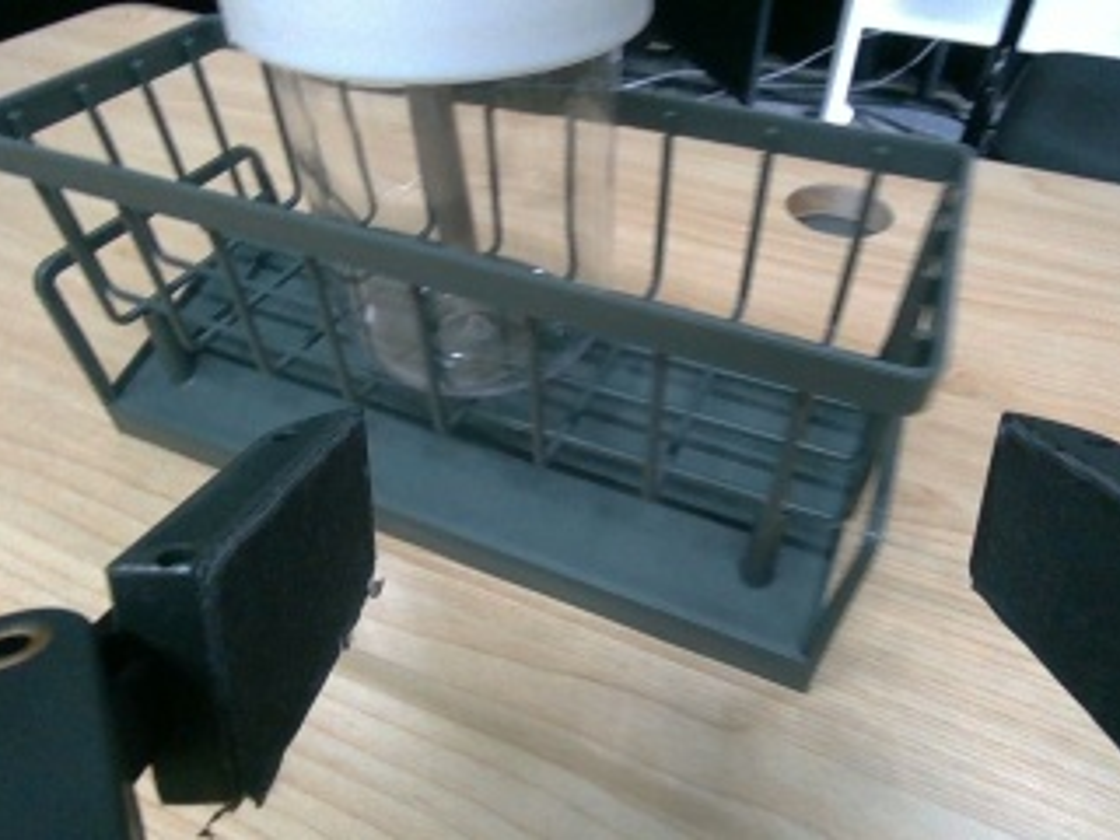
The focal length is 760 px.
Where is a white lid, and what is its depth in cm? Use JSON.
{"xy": [372, 43], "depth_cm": 12.2}
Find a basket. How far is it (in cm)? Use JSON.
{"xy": [785, 351], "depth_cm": 12.7}
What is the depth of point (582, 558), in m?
0.202
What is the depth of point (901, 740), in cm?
18.2
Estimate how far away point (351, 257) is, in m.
0.154
